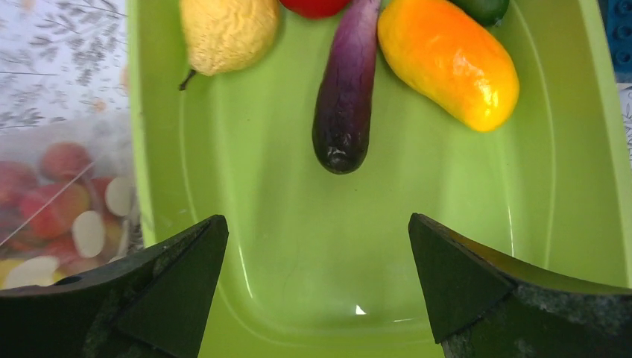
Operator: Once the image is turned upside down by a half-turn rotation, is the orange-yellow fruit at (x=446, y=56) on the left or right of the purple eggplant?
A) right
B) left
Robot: B)
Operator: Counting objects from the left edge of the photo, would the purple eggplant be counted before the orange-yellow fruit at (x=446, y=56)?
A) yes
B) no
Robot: A)
